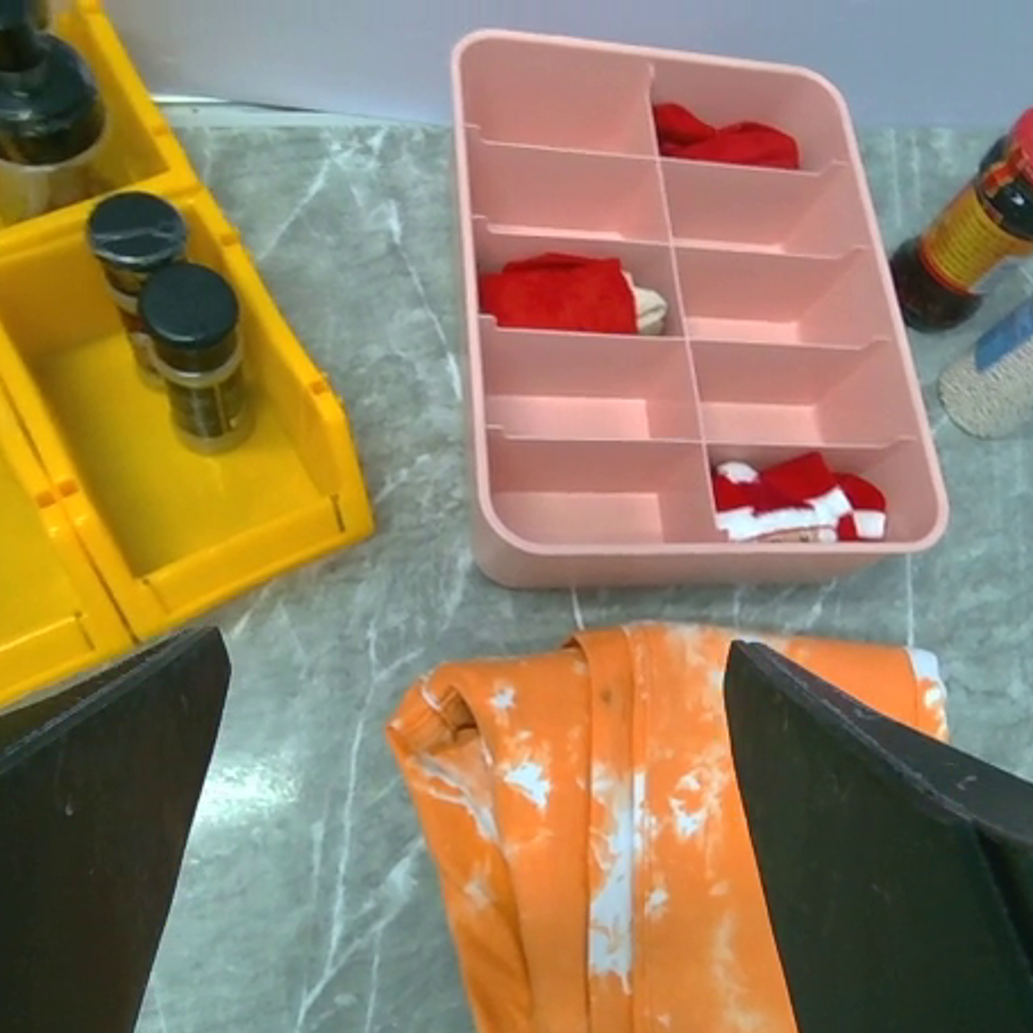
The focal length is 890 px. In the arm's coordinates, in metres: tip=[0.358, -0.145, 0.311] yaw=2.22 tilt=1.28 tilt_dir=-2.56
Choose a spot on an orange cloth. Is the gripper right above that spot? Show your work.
Orange cloth: at (570, 777)
Spot straight below the gripper: (364, 824)
Gap right in the picture ≈ 0.087 m
Gap up in the picture ≈ 0.018 m
Picture right, in the arm's axes = (cos(yaw), sin(yaw)) = (cos(2.22), sin(2.22)) = (-0.605, 0.797)
Picture up, in the arm's axes = (-sin(yaw), cos(yaw)) = (-0.797, -0.605)
Move = gap right × picture right + gap up × picture up = 0.087 × (-0.605, 0.797) + 0.018 × (-0.797, -0.605) = (-0.067, 0.058) m
Goal = tip + move = (0.358, -0.145) + (-0.067, 0.058) = (0.291, -0.087) m
Length of the move = √((-0.067)² + 0.058²) = 0.089 m
Lined up (within 0.02 m)? 0.089 ≥ 0.02, so no
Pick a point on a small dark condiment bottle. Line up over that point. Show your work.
Small dark condiment bottle: at (187, 300)
Spot straight below the gripper: (364, 824)
Gap right in the picture ≈ -0.094 m
Gap up in the picture ≈ 0.195 m
Picture right, in the arm's axes = (cos(yaw), sin(yaw)) = (cos(2.22), sin(2.22)) = (-0.605, 0.797)
Picture up, in the arm's axes = (-sin(yaw), cos(yaw)) = (-0.797, -0.605)
Move = gap right × picture right + gap up × picture up = -0.094 × (-0.605, 0.797) + 0.195 × (-0.797, -0.605) = (-0.099, -0.193) m
Goal = tip + move = (0.358, -0.145) + (-0.099, -0.193) = (0.259, -0.338) m
Length of the move = √((-0.099)² + (-0.193)²) = 0.217 m
Already lined up (within 0.02 m)? 0.217 ≥ 0.02, so no
